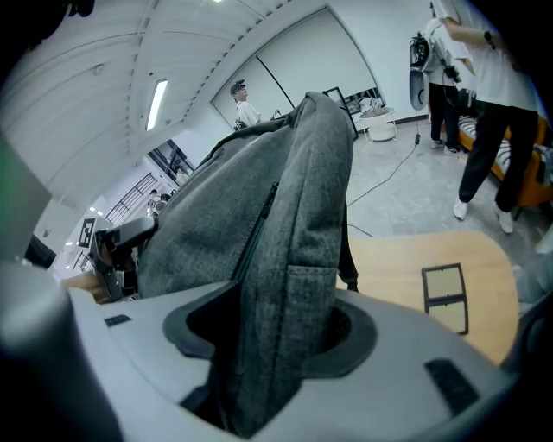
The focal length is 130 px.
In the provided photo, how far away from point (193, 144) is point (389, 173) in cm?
493.7

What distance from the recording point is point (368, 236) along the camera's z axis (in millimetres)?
861

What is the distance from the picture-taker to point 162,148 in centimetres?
451.4

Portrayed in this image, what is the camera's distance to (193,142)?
3.43 meters

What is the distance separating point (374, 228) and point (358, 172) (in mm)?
836

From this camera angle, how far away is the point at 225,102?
2390mm

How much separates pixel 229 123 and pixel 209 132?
0.68 m

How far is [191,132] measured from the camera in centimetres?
316.0

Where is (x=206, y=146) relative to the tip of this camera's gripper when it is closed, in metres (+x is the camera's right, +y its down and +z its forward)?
(-2.005, -2.300, 3.335)

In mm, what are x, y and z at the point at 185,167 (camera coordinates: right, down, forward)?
(-3875, -2337, 4932)

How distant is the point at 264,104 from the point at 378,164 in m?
2.52

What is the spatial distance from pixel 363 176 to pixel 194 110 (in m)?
4.13

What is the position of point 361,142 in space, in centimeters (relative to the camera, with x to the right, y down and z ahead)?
(145.4, -125.9, 171.3)

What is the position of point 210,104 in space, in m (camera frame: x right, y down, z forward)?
(-1.545, -2.872, 2.417)

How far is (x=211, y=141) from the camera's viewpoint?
10.689 ft

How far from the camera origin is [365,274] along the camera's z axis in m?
0.36

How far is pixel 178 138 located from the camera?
346.5 cm

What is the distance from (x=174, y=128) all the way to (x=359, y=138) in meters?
4.49

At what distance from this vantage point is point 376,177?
3.727ft
